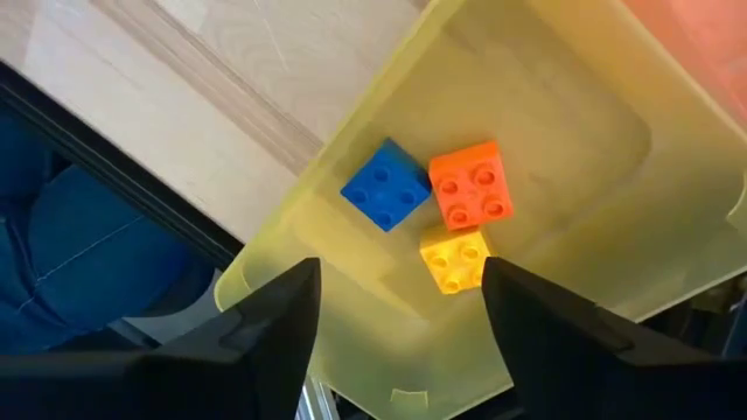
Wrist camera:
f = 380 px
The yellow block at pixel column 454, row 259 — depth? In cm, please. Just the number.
18.7

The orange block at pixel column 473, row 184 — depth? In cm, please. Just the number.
16.6

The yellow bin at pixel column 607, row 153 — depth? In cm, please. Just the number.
17.0

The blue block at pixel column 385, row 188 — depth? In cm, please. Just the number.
17.5

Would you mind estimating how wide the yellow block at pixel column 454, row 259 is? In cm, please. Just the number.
3.2

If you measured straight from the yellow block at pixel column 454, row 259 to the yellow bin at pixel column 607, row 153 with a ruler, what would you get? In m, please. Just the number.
0.084

